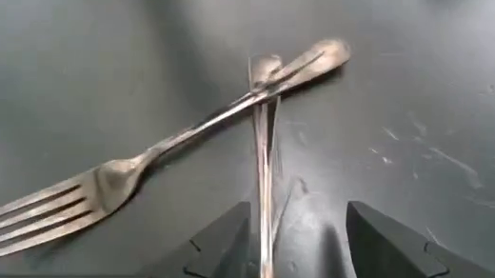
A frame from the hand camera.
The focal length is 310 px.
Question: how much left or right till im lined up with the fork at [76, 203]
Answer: 0.095 m to the left.

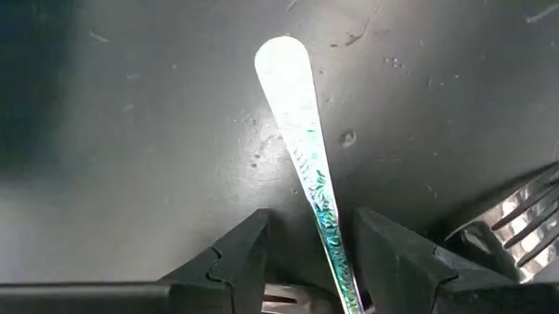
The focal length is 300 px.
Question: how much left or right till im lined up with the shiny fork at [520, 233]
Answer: 0.072 m to the right.

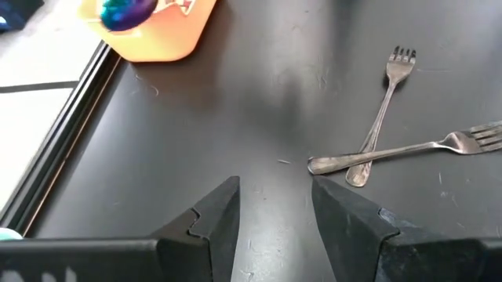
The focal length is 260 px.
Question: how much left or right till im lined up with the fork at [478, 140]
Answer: 0.178 m to the right.

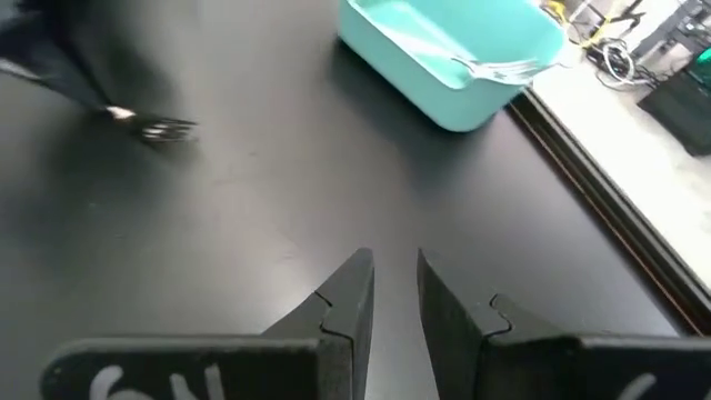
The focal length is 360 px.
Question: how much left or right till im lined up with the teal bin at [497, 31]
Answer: 0.130 m to the right.

